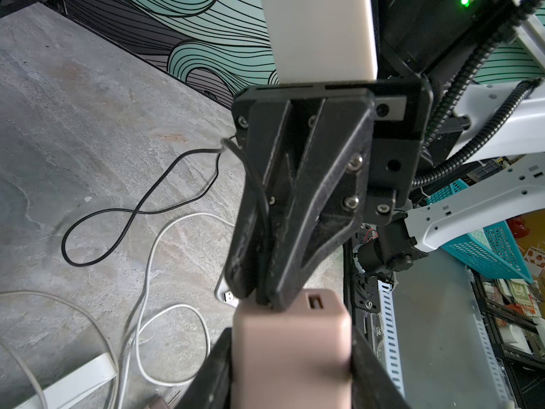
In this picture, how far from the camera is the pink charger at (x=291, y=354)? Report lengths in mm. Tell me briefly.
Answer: In camera coordinates, the pink charger at (x=291, y=354) has a depth of 78 mm.
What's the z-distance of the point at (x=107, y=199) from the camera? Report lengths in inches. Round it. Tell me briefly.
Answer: From the viewpoint of this photo, the point at (x=107, y=199) is 14 in away.
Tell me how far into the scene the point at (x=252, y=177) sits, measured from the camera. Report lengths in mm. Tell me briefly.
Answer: Looking through the camera, the point at (x=252, y=177) is about 89 mm away.
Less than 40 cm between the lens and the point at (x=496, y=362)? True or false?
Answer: false
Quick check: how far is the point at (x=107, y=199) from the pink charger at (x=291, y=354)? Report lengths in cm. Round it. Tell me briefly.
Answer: The point at (x=107, y=199) and the pink charger at (x=291, y=354) are 37 cm apart.
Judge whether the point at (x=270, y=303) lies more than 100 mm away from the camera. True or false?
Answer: false
